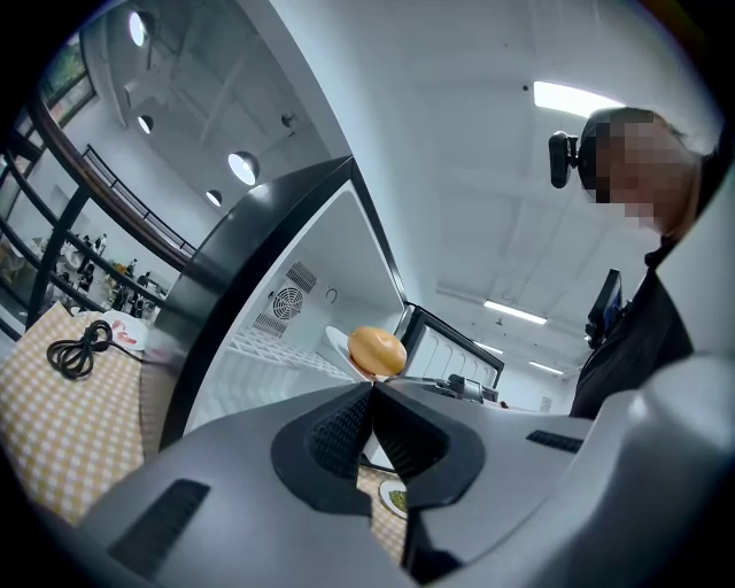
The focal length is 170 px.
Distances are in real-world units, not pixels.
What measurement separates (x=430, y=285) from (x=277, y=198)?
3.795 m

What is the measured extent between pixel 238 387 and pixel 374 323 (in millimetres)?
394

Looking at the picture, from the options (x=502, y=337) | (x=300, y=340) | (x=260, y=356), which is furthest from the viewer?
(x=502, y=337)

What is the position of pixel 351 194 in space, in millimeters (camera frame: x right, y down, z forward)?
(-21, -129, 202)

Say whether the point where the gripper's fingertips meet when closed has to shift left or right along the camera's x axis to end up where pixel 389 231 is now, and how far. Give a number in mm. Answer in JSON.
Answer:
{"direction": "right", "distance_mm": 215}

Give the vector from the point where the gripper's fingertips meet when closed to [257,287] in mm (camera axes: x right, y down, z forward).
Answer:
(-108, -61, 31)

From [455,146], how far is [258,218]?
8.946 feet

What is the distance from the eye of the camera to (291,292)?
0.393 meters

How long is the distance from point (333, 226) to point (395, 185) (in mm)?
1693

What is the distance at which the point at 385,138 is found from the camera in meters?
1.239

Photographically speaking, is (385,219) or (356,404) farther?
(385,219)

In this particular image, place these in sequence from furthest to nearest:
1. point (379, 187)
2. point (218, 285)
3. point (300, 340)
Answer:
point (379, 187) → point (300, 340) → point (218, 285)

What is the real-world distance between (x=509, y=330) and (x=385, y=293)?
5.592m

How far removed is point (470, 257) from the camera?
313.4cm

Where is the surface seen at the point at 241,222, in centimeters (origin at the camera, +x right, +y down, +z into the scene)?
(-17.4, -10.1, 19.6)

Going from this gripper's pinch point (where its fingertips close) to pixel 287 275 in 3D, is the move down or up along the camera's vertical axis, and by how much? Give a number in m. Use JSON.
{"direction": "up", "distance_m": 0.102}

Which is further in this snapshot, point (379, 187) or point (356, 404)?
point (379, 187)

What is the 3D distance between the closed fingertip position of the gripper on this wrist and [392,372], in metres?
0.159

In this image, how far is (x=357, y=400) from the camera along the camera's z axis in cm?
8.6

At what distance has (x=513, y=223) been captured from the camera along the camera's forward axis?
2119 millimetres

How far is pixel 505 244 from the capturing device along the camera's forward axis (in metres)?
2.476

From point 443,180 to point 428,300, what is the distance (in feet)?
8.676

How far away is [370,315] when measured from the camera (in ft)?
1.666

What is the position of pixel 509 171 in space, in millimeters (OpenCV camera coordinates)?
(1829, -1618, 1595)

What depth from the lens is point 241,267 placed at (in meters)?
0.126

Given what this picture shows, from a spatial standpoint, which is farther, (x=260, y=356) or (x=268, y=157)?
(x=268, y=157)

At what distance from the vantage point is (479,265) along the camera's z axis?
10.366 ft
